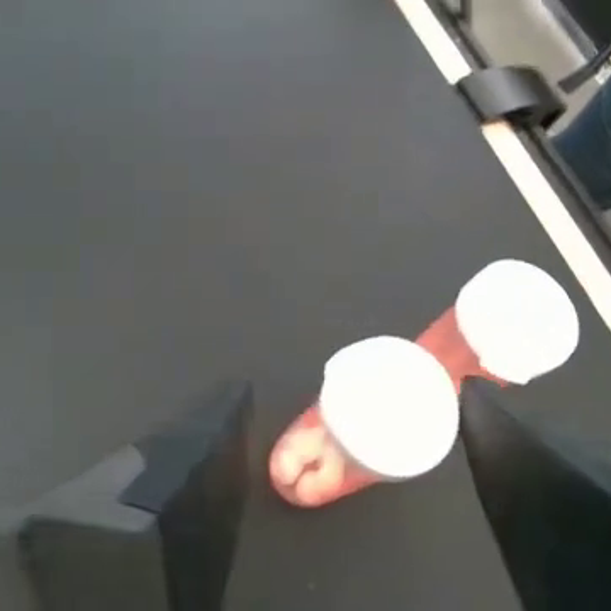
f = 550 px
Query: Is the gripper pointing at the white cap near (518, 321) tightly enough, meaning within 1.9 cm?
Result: no
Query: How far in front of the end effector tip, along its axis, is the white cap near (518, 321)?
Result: 1.5 cm
